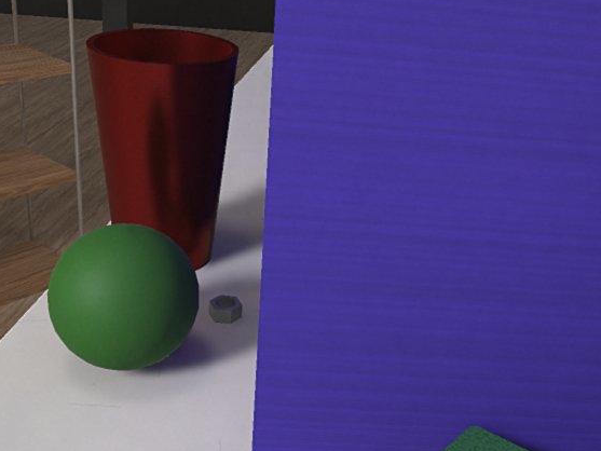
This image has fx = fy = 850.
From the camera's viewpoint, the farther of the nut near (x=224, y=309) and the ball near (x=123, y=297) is the nut.
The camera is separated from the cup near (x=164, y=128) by 373 millimeters.
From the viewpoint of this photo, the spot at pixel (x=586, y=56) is 220 millimeters away.
